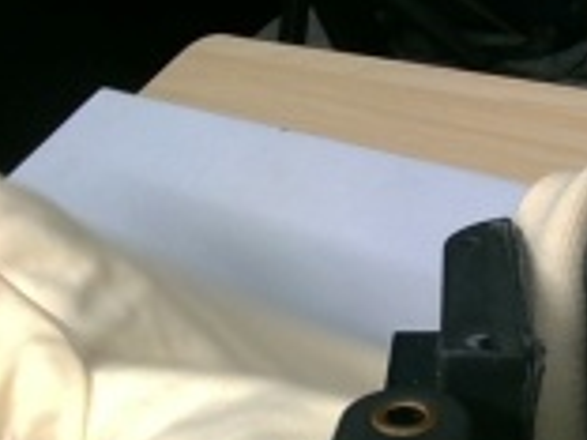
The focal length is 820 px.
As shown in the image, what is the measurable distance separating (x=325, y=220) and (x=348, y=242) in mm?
26

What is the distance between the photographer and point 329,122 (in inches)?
21.70

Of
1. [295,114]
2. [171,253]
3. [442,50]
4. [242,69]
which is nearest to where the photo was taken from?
[171,253]

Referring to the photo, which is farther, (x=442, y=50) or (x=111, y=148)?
(x=442, y=50)

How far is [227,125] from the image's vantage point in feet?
1.85

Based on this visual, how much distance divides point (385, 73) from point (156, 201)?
17.4cm

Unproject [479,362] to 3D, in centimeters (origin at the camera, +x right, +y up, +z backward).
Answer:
(1.7, -1.3, -7.2)

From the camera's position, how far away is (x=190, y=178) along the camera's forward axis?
54.3cm

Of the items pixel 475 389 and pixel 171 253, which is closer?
pixel 475 389

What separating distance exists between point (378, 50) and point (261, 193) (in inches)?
42.82

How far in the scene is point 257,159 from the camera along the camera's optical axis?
525 millimetres

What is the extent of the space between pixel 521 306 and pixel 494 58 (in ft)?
4.91

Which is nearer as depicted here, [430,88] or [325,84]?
[430,88]

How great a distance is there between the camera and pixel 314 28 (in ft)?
5.02

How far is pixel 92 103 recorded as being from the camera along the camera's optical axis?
663 millimetres

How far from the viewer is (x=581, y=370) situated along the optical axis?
8.6 centimetres

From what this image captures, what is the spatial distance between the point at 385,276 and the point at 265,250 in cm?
8.2

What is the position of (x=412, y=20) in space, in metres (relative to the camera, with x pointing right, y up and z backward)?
(0.219, 0.367, -1.493)

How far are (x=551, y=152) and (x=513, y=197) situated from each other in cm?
5.6

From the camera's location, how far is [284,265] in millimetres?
451

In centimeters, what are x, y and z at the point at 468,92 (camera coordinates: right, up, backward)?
(11.2, 8.2, -51.4)

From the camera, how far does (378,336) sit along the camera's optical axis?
387mm

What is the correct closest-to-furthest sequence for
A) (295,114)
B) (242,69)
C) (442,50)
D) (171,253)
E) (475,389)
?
(475,389) → (171,253) → (295,114) → (242,69) → (442,50)
